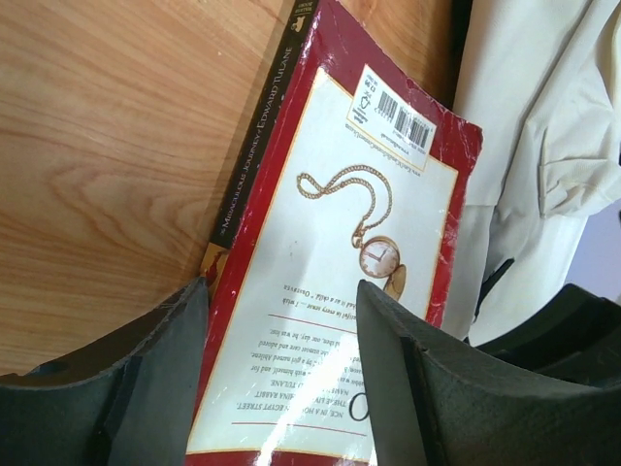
Report the depth value at the spot at 134,446. Use a full sentence. From the lens, the spot at 134,446 is about 72 mm away.
How far is it from the spot at 470,260 over to the spot at 54,379? Use a full sentence. The straight-line distance between the spot at 470,260 and the spot at 54,379 is 260 mm.
What distance is the spot at 54,379 from the camera at? Use a full sentence. Looking through the camera, the spot at 54,379 is about 61 mm away.
what is distance of the spot at 519,62 to the camera
Use a full sentence. The spot at 519,62 is at a depth of 233 mm.
Give the depth of the spot at 69,146 relative to the camera. Use a full sentence. The distance from the camera to the spot at 69,146 comes out to 114 mm.
how far away is the spot at 470,260 from the camera in this shot
Use a full sentence. The scene depth at the spot at 470,260 is 279 mm.
